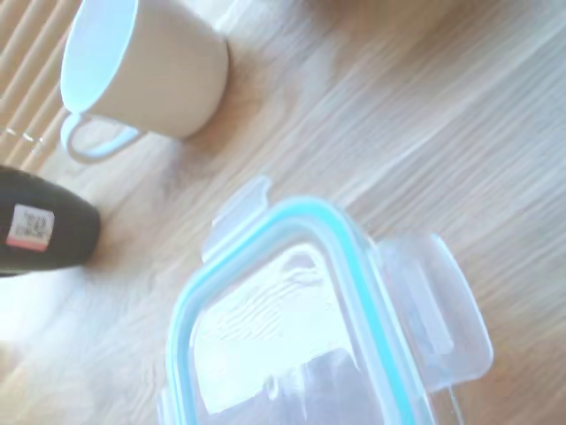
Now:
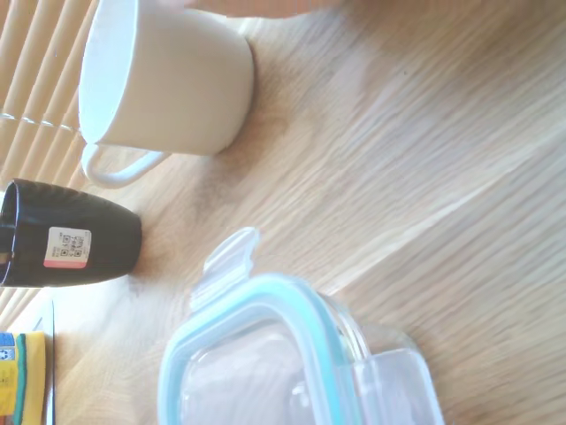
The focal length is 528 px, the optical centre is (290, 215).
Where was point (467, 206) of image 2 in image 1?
[426, 145]
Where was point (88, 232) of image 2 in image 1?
[51, 213]
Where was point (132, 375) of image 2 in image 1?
[86, 360]
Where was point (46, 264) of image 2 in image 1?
[9, 242]
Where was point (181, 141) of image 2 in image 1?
[161, 118]
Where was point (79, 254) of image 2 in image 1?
[41, 235]
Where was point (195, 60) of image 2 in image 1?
[182, 44]
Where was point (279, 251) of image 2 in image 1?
hidden
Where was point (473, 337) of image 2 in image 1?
hidden
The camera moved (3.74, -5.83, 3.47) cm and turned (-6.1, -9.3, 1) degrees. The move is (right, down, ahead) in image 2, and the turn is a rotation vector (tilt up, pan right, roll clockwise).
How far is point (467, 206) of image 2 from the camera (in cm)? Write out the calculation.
Match in image 1: (426, 145)
Lens distortion: small
With the camera's turn undone = (426, 145) rotated by (6.1, 9.3, -1) degrees = (524, 77)
Shift in y = 77 - 206 = -129 px
Pixels from centre = 77 - 215 = -138 px
Depth = (focal length * move down - pixels from centre * move ahead) / shift = (528 * (-5.83) - (-138) * 3.47) / (-129) = (-3078.24 - (-478.86)) / (-129) = -2599.38 / (-129) = 20.2 cm
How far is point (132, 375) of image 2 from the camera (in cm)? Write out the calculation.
Match in image 1: (86, 360)
Lens distortion: small
With the camera's turn undone = (86, 360) rotated by (6.1, 9.3, -1) degrees = (185, 298)
Shift in y = 298 - 375 = -77 px
Pixels from centre = 298 - 215 = 83 px
Depth = (focal length * move down - pixels from centre * move ahead) / shift = (528 * (-5.83) - 83 * 3.47) / (-77) = (-3078.24 - 288.01) / (-77) = -3366.25 / (-77) = 43.7 cm
